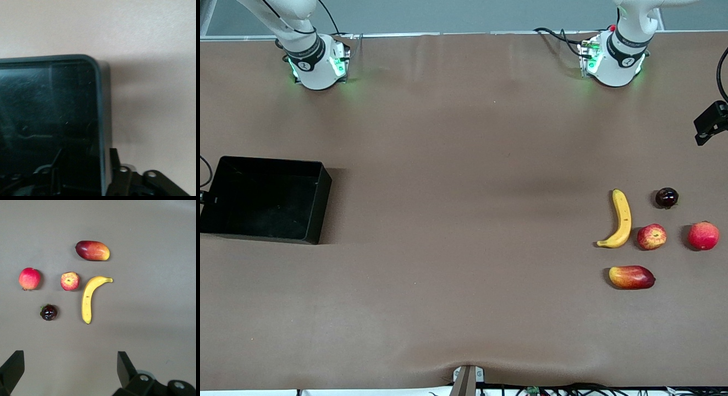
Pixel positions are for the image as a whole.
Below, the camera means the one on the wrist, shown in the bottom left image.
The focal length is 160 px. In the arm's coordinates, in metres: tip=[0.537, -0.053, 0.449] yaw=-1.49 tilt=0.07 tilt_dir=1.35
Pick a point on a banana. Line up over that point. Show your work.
Banana: pixel (88, 298)
Going straight down, the gripper lands at: (85, 308)
Error right in the image ≈ 0.012 m
Error up in the image ≈ 0.037 m
Image right, in the arm's axes = (cos(yaw), sin(yaw)) = (cos(-1.49), sin(-1.49)) = (0.081, -0.997)
Image up, in the arm's axes = (-sin(yaw), cos(yaw)) = (0.997, 0.081)
Move = error right × image right + error up × image up = 0.012 × (0.081, -0.997) + 0.037 × (0.997, 0.081) = (0.038, -0.009) m
New position = tip + move = (0.537, -0.053) + (0.038, -0.009) = (0.575, -0.062) m
Distance to move = √(0.038² + (-0.009)²) = 0.039 m
Lined up before the move (within 0.02 m)? 0.039 ≥ 0.02, so no
